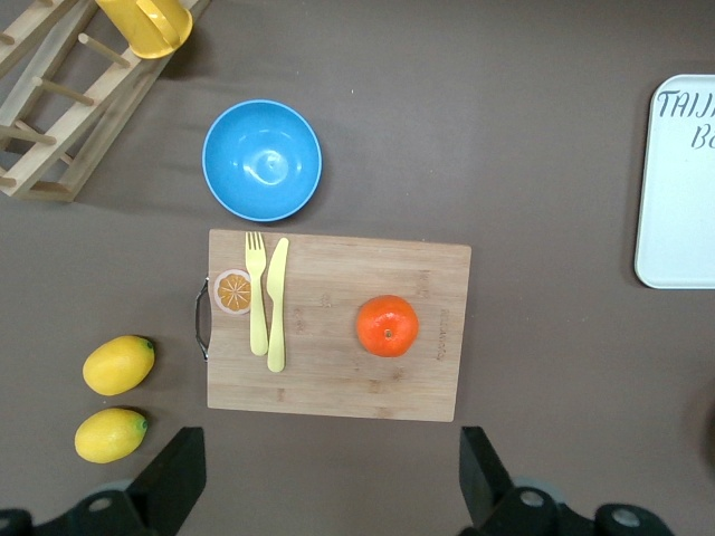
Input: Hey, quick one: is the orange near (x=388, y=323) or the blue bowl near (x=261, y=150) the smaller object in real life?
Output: the orange
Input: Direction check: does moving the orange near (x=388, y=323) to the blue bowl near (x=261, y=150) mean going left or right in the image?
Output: left
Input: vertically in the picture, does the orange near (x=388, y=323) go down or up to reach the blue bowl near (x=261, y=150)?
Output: up
